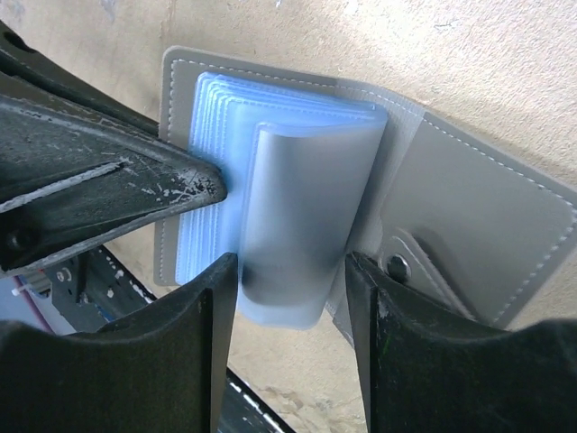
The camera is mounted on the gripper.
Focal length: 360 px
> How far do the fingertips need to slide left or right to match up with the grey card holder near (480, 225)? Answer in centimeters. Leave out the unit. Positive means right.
+6.1
